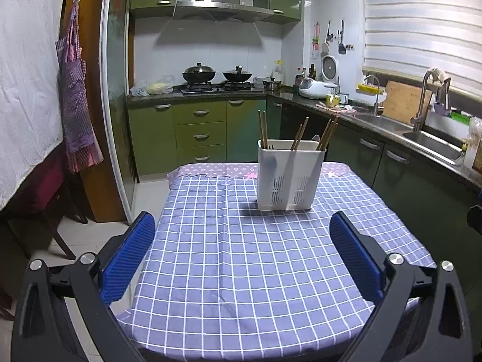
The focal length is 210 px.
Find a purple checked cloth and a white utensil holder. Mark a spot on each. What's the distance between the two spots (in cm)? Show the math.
Purple checked cloth: pixel (236, 282), depth: about 30.9 cm
White utensil holder: pixel (288, 175), depth: about 45.2 cm
Offset across the image: about 19.9 cm
Depth offset = 45.2 - 30.9 = 14.3 cm
Total distance = sqrt(offset across the image^2 + depth offset^2) = sqrt(19.9^2 + 14.3^2) = 24.5 cm
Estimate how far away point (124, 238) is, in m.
0.081
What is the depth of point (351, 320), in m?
0.220
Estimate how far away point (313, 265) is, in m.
0.339
